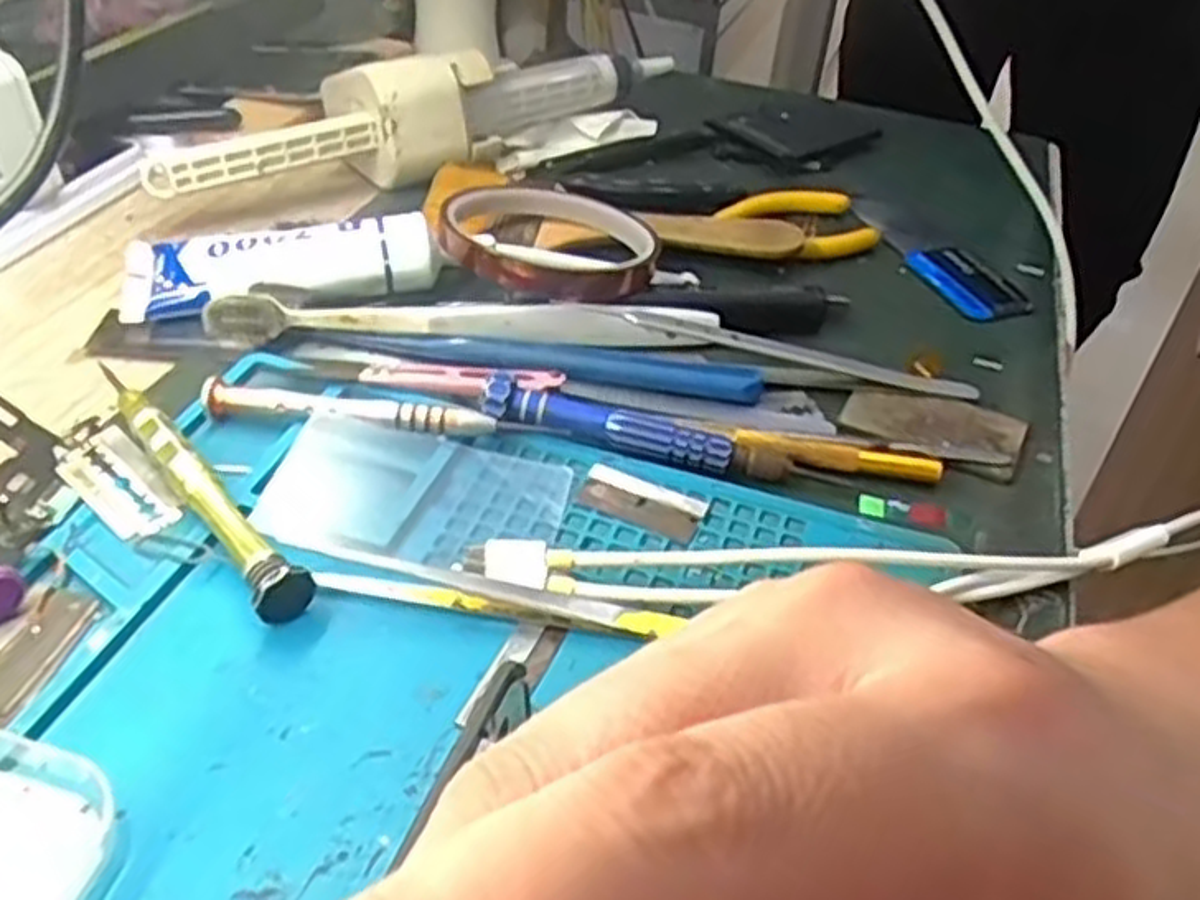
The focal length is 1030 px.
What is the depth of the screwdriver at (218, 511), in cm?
30.0
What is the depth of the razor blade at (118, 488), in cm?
30.3
